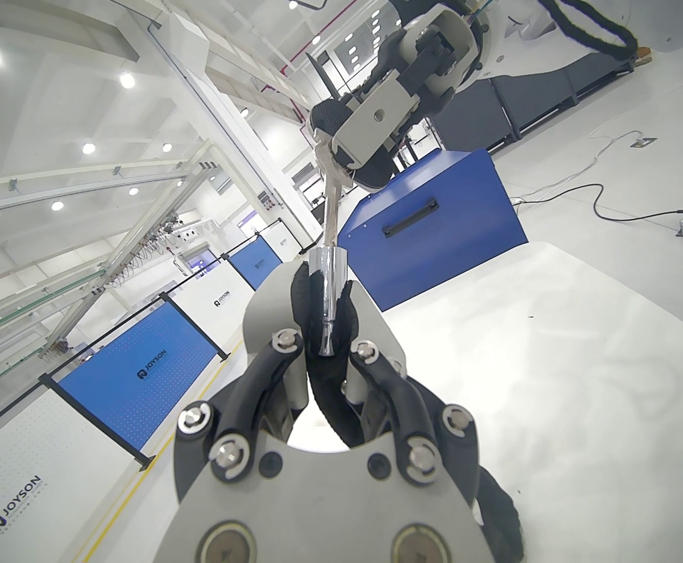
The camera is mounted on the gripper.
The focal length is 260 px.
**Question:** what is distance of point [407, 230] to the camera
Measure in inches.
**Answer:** 24.6in

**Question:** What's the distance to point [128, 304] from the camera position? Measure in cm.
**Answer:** 569.7cm

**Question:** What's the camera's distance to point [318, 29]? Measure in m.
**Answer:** 5.631m

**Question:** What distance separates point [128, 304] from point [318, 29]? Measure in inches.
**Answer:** 306.6in

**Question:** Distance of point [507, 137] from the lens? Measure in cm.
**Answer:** 330.1cm

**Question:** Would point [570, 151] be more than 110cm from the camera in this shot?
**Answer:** Yes

